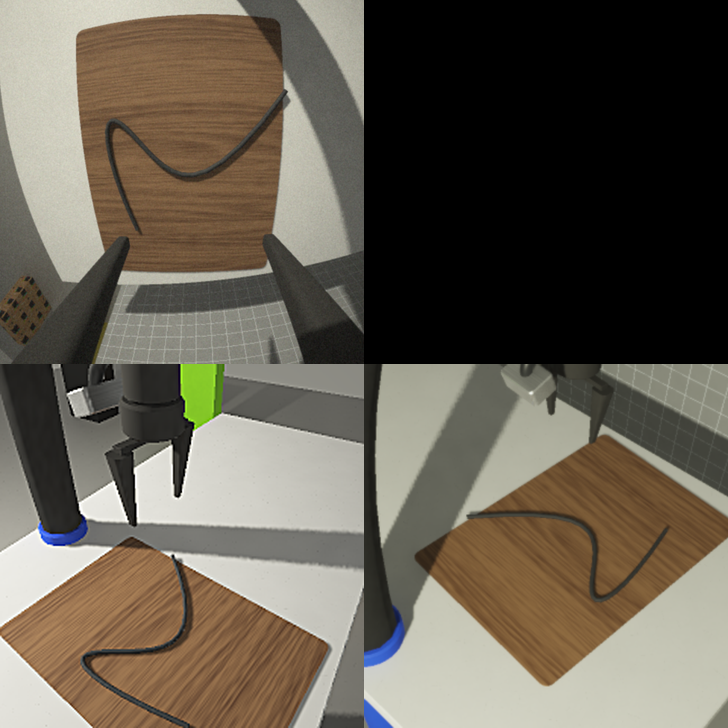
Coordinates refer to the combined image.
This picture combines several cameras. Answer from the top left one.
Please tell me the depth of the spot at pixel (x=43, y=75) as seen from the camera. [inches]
10.6 inches
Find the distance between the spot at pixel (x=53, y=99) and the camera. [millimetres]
281 millimetres
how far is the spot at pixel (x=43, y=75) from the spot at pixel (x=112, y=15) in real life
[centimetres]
13.3 centimetres
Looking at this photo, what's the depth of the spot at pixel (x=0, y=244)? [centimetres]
154.9 centimetres
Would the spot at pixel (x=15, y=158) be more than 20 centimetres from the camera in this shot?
yes
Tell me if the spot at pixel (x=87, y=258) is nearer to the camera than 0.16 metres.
no
